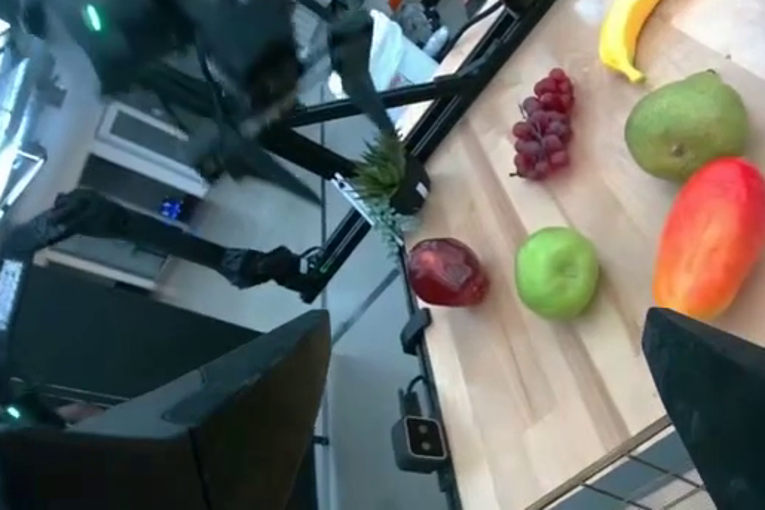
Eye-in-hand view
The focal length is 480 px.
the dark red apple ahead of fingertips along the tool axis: 363 mm
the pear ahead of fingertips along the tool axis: 244 mm
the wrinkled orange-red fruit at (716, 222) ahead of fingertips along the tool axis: 185 mm
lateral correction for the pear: Right
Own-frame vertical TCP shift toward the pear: Up
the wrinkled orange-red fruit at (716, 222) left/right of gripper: Right
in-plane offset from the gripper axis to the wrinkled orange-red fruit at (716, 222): 160 mm to the right, then 34 mm down
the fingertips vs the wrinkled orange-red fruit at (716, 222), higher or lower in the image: Lower
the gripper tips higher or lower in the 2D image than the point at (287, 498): Higher
